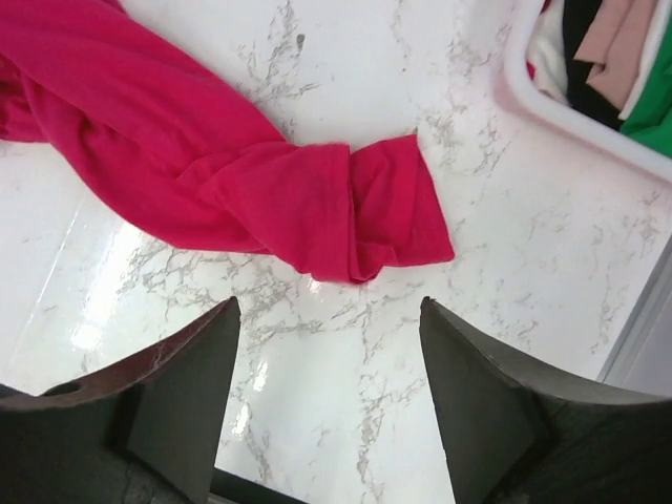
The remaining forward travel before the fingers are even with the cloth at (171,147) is 204 millimetres.
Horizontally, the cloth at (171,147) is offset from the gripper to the left.
